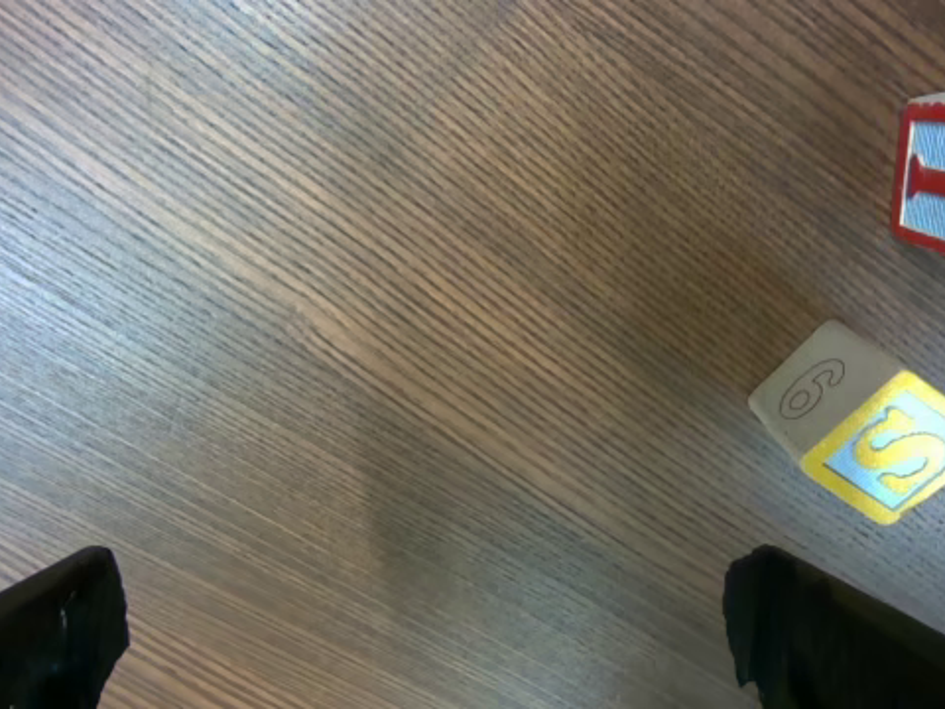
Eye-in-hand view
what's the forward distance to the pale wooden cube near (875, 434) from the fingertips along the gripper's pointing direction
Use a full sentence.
Depth-wise, along the approach, the pale wooden cube near (875, 434) lies in front of the fingers by 4.3 centimeters.

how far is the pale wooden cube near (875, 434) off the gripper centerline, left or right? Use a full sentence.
With respect to the gripper tips, the lateral displacement of the pale wooden cube near (875, 434) is 9.4 centimeters right.

